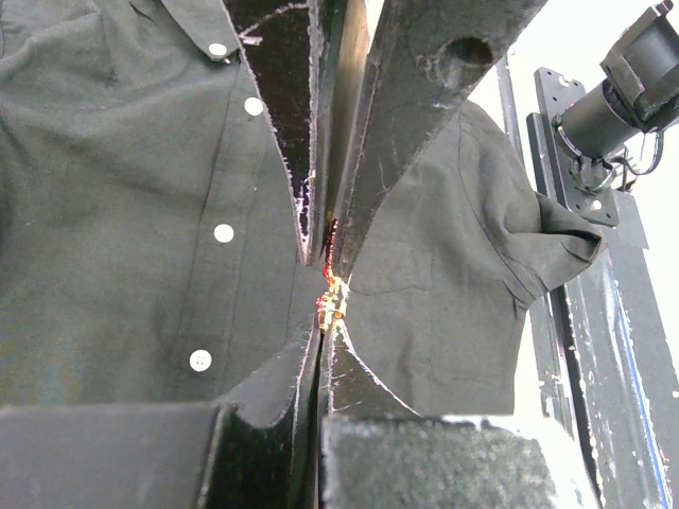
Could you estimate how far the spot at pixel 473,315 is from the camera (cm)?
30.5
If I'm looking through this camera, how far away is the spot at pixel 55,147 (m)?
0.216
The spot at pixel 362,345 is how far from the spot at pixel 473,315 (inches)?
3.6
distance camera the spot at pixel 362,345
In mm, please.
271
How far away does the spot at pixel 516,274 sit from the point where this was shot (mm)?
307
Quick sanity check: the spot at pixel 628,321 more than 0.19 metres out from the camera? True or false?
true
